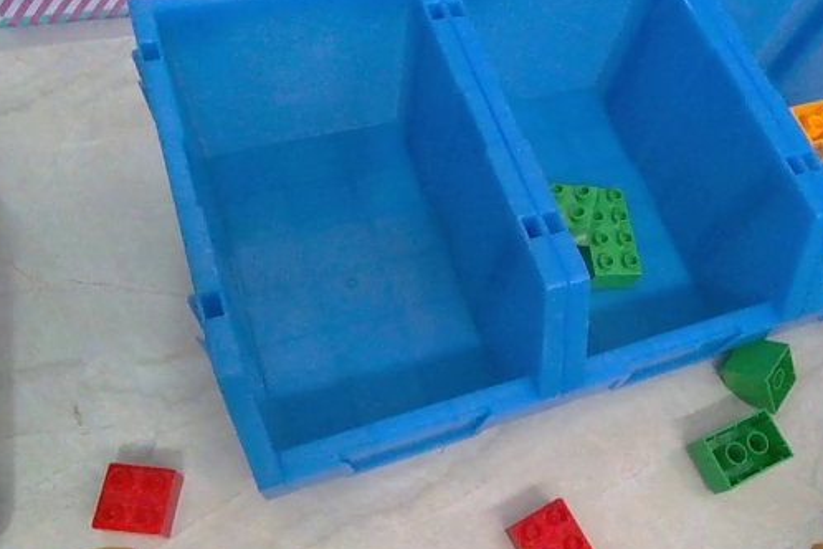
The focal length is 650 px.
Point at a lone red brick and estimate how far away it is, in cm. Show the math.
Location: (136, 498)
Edges: (133, 532), (142, 465)
Apparent size = √((142 - 133)² + (532 - 465)²) = 68 px
Real size ≈ 3.2 cm
Depth = focal length · real size / apparent size = 650 · 3.2 / 68 = 30.6 cm
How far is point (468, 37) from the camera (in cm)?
33.6
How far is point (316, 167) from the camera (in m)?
0.42
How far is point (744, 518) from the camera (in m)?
0.38
